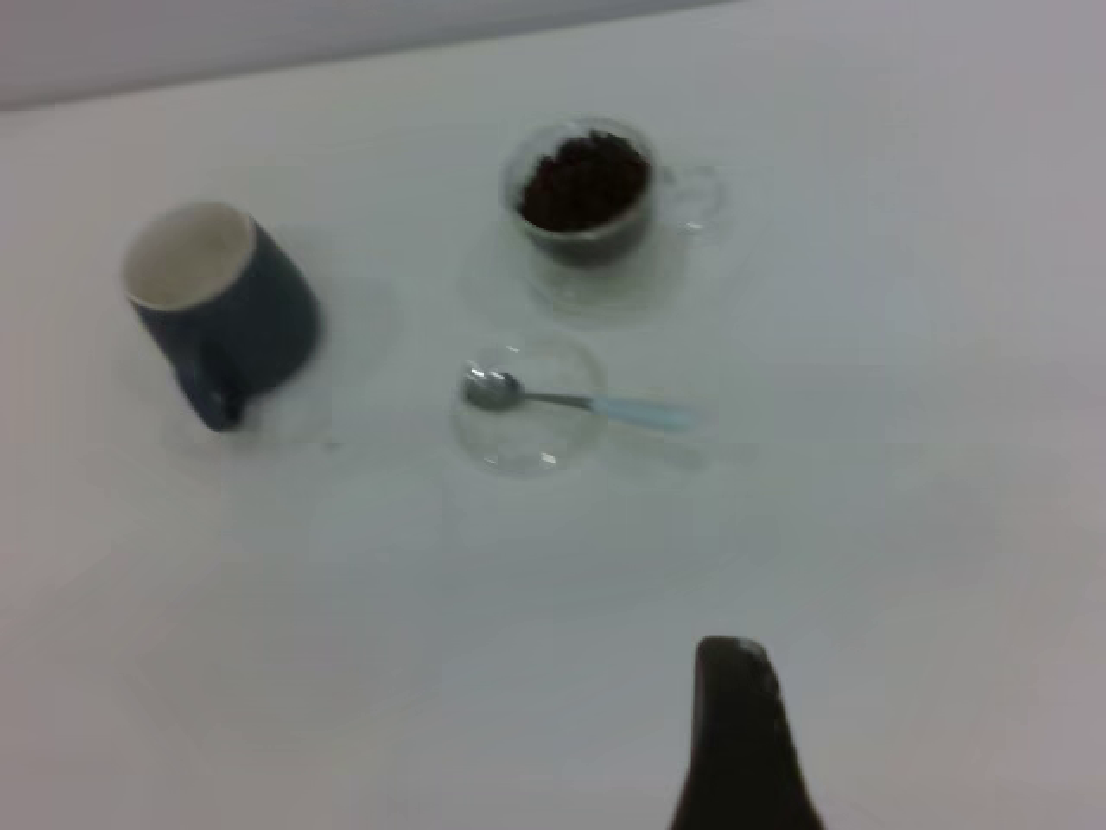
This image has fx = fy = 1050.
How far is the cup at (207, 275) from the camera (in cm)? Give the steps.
Real size ~ 11.5 cm
Opposite edges: (170, 212), (274, 386)
Size in the image = sqrt((274 - 170)**2 + (386 - 212)**2) = 203 px
Depth = focal length * real size / size in the image = 1050 * 11.5 / 203 = 59.5 cm
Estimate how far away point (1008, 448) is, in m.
0.519
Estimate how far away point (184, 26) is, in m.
0.768
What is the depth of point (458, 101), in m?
0.738
